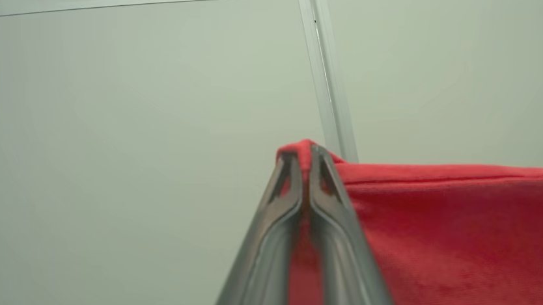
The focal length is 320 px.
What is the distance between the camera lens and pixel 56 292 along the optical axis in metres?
0.625

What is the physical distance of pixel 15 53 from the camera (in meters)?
0.674

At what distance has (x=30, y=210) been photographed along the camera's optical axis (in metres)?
0.638

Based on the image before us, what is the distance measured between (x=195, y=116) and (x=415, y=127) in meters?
0.494

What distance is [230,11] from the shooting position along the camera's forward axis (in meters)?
0.719

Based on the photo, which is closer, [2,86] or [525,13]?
[2,86]

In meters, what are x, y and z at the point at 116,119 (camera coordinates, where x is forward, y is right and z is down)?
(0.673, -0.316, -0.068)

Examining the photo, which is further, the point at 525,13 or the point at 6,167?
the point at 525,13

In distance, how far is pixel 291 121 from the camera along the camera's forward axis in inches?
27.62

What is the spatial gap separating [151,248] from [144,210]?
2.96 inches

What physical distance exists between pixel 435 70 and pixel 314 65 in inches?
11.61

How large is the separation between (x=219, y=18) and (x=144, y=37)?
169mm

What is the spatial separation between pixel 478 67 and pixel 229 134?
24.51 inches

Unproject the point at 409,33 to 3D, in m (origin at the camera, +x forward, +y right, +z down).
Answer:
(0.728, 0.333, -0.288)

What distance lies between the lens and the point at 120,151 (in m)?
0.665

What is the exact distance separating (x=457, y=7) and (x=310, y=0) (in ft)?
1.227

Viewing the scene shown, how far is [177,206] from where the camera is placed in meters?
0.661

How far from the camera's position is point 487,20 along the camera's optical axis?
2.443ft

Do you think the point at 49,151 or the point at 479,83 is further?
the point at 479,83

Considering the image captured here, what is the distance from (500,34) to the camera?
74.3 centimetres

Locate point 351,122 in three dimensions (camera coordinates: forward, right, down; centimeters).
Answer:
(69.8, 18.2, -6.8)
